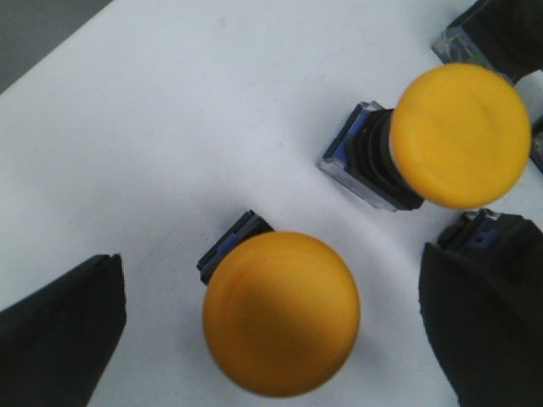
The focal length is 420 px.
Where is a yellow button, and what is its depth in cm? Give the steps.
Location: (282, 304)
Endpoints: (204, 314), (360, 314)
Size in the image = 360 - 204 = 156 px
Real size ≈ 3.8 cm
Distance = focal length · real size / size in the image = 420 · 3.8 / 156 = 10.2 cm
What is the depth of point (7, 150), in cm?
16.0
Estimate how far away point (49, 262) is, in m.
0.161
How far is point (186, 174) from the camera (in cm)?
17.0
